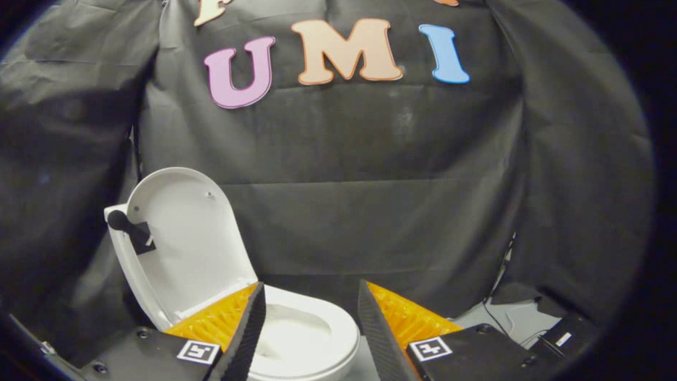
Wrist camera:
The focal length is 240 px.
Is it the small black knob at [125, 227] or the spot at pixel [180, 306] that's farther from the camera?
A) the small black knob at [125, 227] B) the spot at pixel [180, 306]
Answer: B
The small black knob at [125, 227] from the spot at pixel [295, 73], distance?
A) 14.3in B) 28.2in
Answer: B
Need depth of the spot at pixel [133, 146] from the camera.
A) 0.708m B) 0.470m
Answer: A
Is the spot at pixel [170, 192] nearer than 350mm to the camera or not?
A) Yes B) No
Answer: B
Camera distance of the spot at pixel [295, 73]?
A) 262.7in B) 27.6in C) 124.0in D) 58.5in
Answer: B
